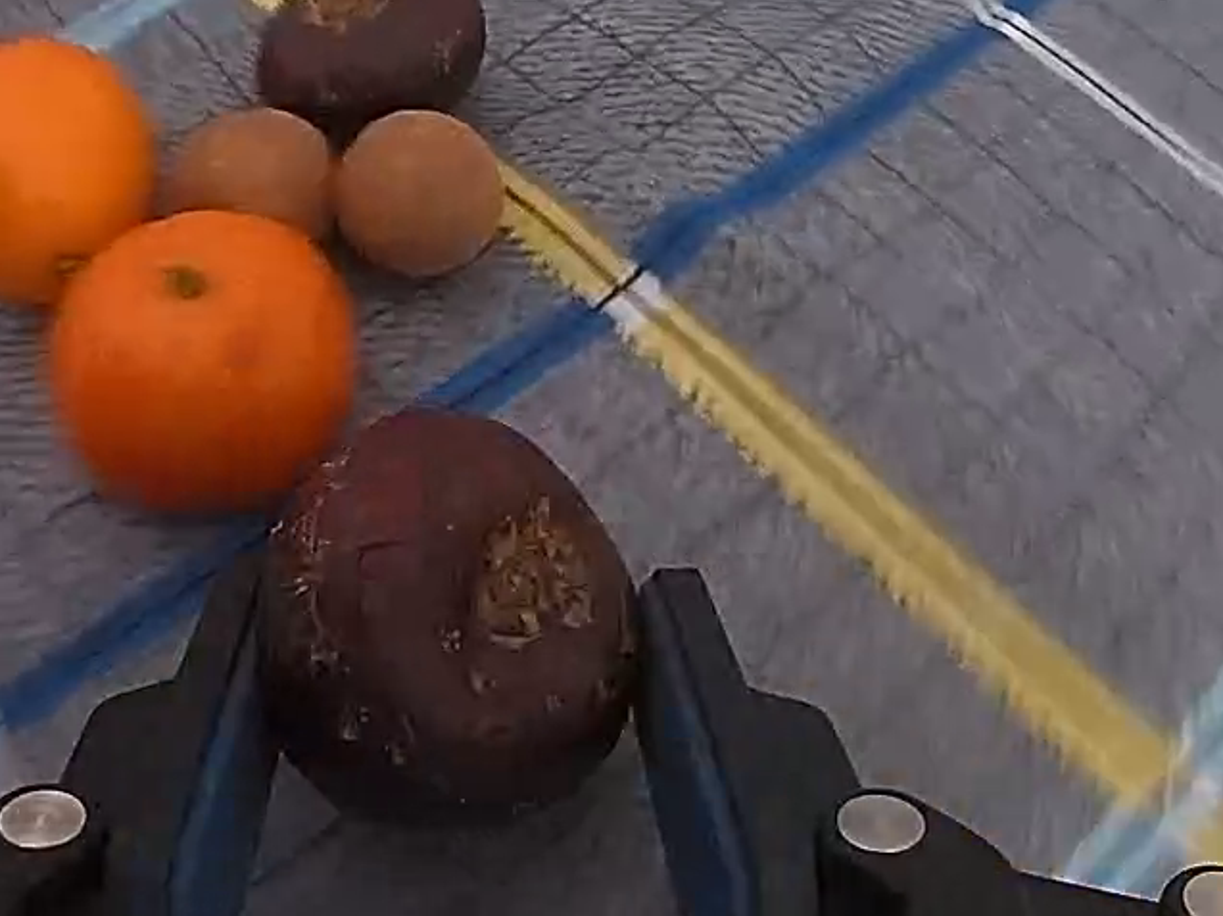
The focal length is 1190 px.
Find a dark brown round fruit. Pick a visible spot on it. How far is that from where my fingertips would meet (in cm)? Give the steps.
Where the fingertips would meet: pixel (463, 614), depth ≈ 12.9 cm
Dark brown round fruit: pixel (444, 611), depth ≈ 9.8 cm
Ahead = object depth − fingertip depth = 9.8 − 12.9 = -3.1 cm
Right of the fingertips ≈ -0.2 cm
Down from the fingertips ≈ -0.9 cm
Straight-line distance = √(ahead² + right² + down²) = √((-3.1)² + (-0.2)² + (-0.9)²) = 3.2 cm
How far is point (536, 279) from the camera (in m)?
0.17
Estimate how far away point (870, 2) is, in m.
0.21
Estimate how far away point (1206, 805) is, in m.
0.12
